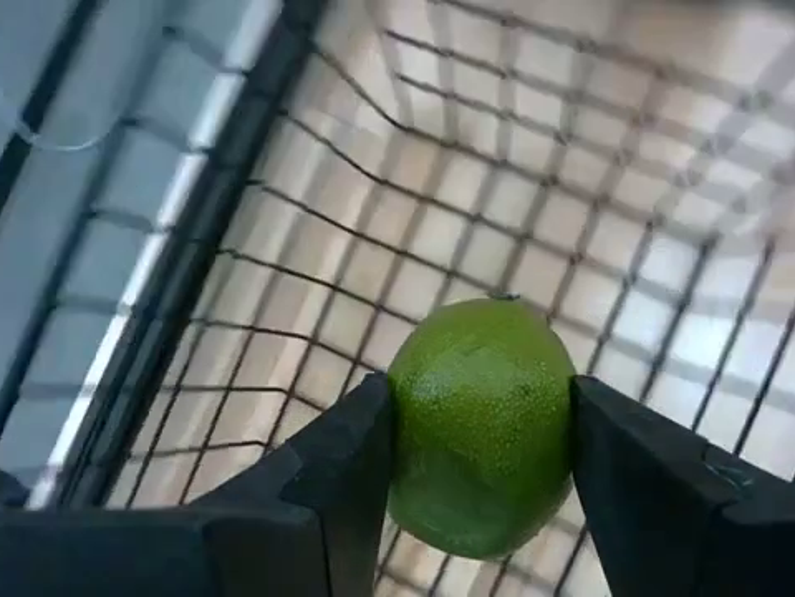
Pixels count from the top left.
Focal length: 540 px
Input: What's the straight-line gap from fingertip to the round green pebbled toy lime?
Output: 1.4 cm
